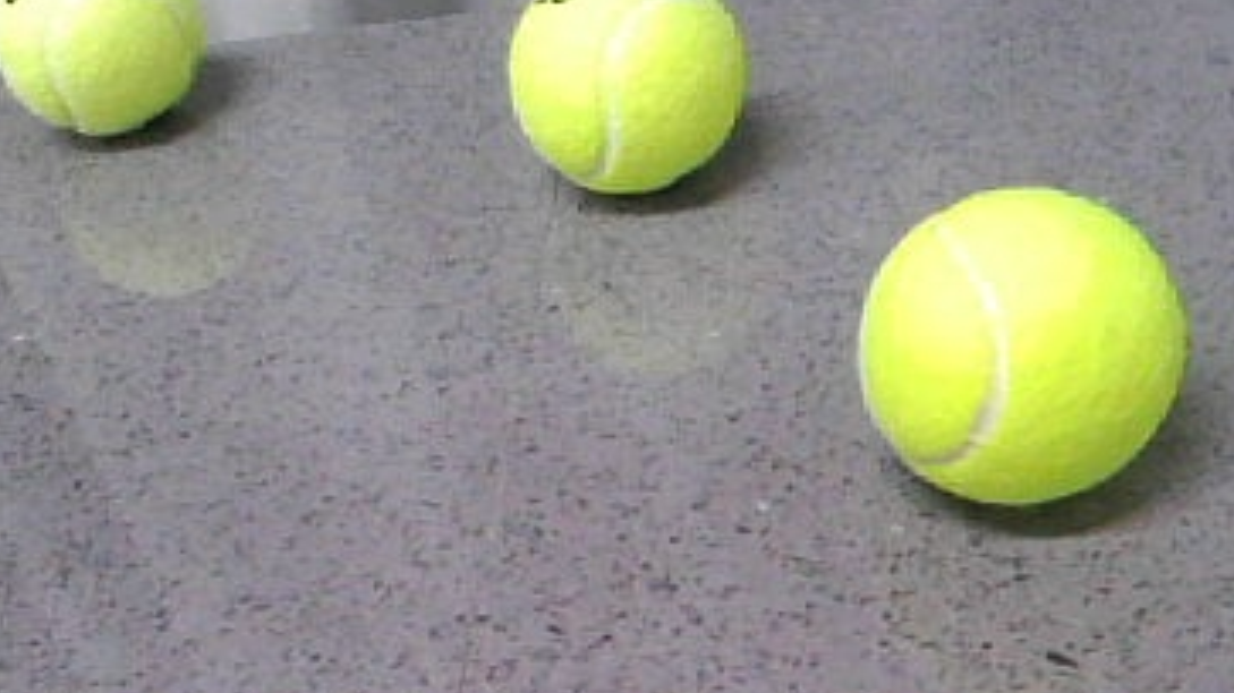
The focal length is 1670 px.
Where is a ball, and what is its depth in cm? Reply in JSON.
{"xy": [1024, 317], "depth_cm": 33.1}
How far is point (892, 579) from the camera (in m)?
0.357
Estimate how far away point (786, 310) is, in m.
0.442
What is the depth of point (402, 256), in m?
0.493
